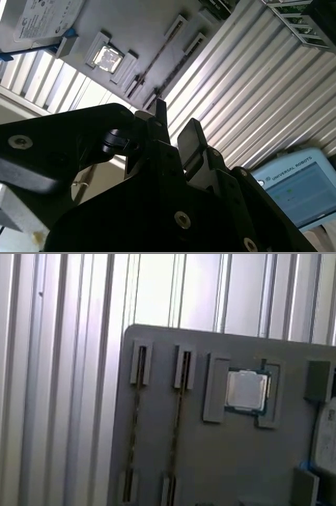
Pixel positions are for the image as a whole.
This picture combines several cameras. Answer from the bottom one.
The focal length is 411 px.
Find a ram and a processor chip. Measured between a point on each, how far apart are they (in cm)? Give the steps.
Ram: at (134, 431), depth ≈ 34.9 cm
Processor chip: at (248, 391), depth ≈ 34.1 cm
Offset across the image ≈ 10.1 cm
Depth offset = 34.9 − 34.1 = 0.8 cm
Total distance = √(offset across the image² + depth offset²) = √(10.1² + 0.8²) = 10.1 cm
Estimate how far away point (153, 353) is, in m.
0.345
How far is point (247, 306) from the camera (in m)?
0.352
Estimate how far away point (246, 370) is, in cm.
34.2
